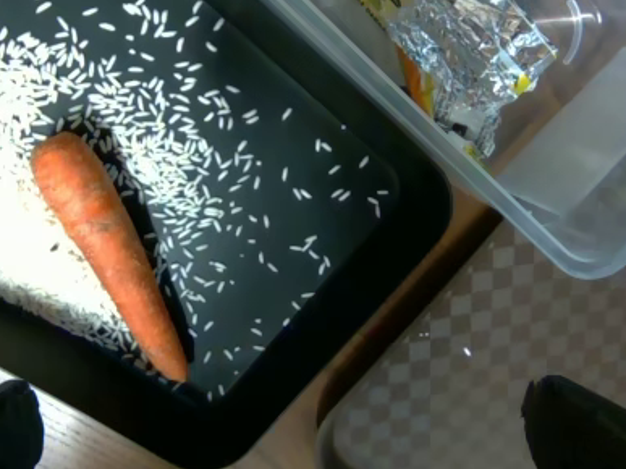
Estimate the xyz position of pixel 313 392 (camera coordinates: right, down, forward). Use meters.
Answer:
(-0.001, 0.091, 0.306)

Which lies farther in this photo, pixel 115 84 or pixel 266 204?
pixel 266 204

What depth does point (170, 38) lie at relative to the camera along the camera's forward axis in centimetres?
22.7

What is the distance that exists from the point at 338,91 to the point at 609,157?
0.388 feet

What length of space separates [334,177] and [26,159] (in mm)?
145

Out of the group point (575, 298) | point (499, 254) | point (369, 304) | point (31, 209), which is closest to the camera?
point (31, 209)

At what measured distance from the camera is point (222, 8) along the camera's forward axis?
22.7 centimetres

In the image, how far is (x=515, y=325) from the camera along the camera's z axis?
12.49 inches

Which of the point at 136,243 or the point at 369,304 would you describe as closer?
the point at 136,243

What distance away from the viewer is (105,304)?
0.258m

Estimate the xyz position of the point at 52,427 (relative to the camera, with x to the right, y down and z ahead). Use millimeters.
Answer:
(-142, 105, 279)

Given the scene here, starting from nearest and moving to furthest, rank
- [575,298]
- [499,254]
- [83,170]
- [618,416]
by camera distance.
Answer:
[618,416]
[83,170]
[499,254]
[575,298]

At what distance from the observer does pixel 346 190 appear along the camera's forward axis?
0.882ft

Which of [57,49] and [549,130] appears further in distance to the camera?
[549,130]

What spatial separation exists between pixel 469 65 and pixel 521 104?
6.5 centimetres

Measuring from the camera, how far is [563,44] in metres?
0.267

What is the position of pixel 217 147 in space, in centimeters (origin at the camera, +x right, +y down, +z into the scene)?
(-4.6, -4.1, 24.7)

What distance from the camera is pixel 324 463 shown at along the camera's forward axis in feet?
1.028

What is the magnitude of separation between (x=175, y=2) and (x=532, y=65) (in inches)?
6.24

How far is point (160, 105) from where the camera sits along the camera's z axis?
0.771ft

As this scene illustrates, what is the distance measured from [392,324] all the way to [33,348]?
0.616ft

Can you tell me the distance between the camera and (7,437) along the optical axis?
0.085 meters

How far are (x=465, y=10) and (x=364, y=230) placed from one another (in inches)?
4.49
